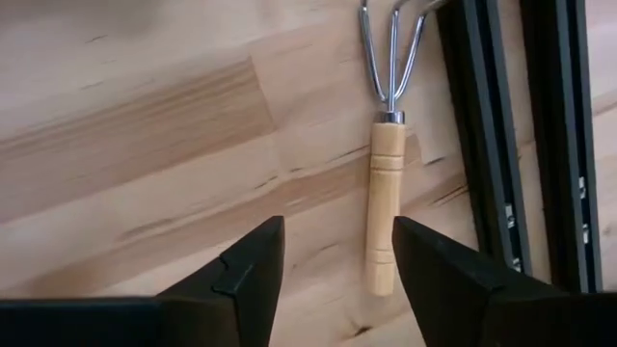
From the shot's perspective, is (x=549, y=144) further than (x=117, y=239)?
Yes

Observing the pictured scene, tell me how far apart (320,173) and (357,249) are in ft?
0.170

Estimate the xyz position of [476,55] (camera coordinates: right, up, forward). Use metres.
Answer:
(0.084, 0.061, 0.160)

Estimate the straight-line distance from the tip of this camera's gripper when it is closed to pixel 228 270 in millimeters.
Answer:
52

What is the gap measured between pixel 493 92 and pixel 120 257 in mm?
211

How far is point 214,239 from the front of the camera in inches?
6.24

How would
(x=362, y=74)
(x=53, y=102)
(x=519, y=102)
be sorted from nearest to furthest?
(x=53, y=102) → (x=362, y=74) → (x=519, y=102)

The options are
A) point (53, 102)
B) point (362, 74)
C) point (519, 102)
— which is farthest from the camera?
point (519, 102)

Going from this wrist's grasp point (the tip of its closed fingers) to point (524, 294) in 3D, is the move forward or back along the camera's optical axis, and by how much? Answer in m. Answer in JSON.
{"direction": "back", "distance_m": 0.053}

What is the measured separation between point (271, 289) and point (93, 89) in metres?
0.116

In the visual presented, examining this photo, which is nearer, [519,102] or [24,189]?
[24,189]

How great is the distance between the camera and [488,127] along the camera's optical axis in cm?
16.9

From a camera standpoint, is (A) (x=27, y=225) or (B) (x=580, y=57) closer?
(A) (x=27, y=225)

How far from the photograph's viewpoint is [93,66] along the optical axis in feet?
0.424

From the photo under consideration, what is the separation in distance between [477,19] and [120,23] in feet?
0.547

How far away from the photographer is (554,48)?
176 mm

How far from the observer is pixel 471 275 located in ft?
0.211

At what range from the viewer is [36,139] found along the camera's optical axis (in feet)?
0.424

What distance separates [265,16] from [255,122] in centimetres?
4.9

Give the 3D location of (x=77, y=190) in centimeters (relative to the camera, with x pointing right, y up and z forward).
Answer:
(-10.6, -0.8, 13.7)

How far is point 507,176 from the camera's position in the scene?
0.598 feet

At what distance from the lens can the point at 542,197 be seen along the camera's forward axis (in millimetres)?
210

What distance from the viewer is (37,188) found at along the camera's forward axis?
0.133 metres

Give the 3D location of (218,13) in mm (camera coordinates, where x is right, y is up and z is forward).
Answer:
(-43, 71, 138)

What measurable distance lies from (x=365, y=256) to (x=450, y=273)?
0.382ft

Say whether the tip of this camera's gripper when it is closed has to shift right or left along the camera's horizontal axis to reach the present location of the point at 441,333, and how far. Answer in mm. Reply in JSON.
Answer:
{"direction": "right", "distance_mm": 20}

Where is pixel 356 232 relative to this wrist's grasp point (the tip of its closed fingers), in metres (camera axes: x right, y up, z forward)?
(0.013, -0.016, 0.072)
